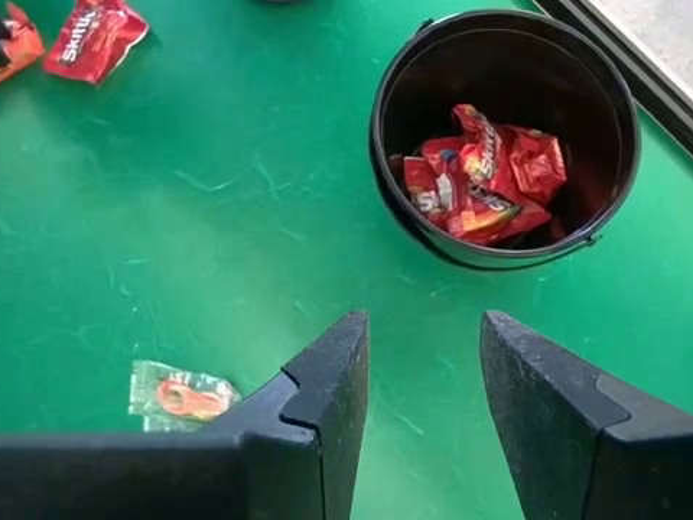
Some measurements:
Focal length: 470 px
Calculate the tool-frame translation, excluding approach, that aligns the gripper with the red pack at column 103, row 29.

left by 0.245 m, then up by 0.095 m

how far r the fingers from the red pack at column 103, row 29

approx 0.414 m

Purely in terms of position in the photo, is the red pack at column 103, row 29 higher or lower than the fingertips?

higher

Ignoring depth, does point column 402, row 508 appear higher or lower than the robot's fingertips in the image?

lower

